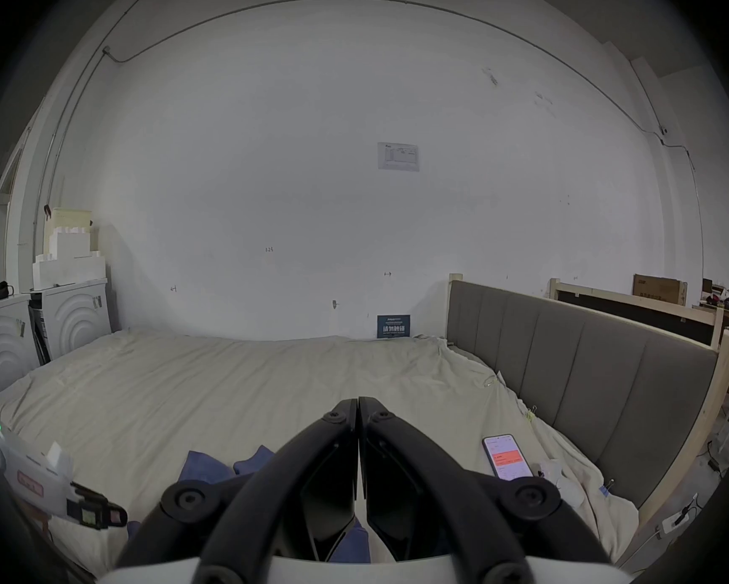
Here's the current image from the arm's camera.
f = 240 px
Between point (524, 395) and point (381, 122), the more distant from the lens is point (381, 122).
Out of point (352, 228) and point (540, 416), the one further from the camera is point (352, 228).
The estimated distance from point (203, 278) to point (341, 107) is 48.2 in.
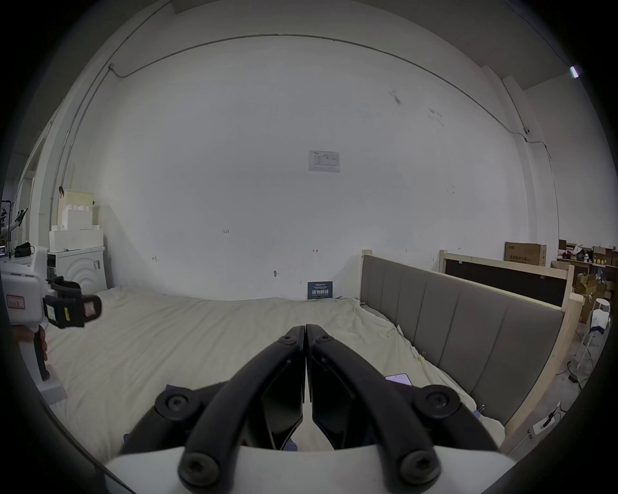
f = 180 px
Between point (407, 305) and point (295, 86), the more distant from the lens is point (295, 86).
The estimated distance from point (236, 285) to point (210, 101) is 59.7 in.
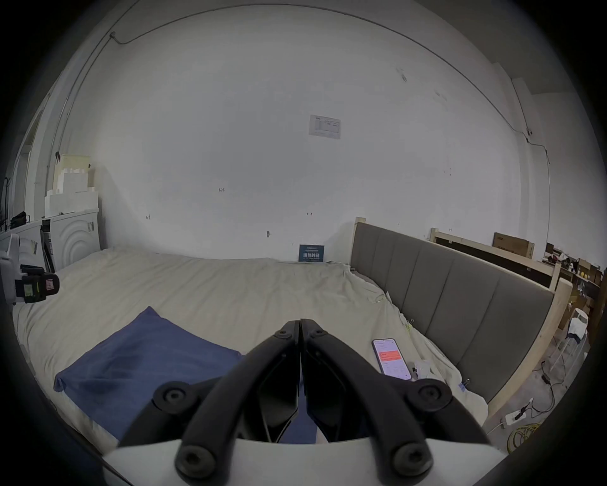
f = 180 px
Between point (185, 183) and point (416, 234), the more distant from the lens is point (416, 234).
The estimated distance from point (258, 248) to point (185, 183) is 27.8 in.
